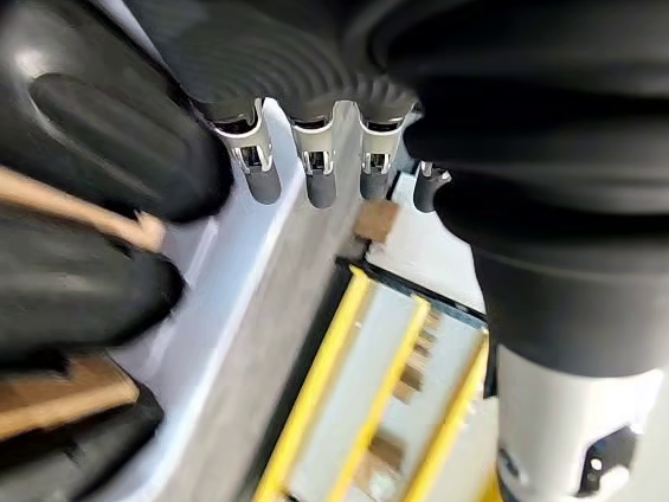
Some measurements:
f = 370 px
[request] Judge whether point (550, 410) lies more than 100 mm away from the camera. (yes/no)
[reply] no
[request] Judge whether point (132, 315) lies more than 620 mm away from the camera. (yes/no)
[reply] no
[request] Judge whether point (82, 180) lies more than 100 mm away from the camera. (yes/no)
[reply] yes
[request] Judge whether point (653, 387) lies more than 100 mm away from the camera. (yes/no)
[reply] no
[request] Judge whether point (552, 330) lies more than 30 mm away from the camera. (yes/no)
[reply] yes
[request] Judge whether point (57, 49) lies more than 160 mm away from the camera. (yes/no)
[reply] yes
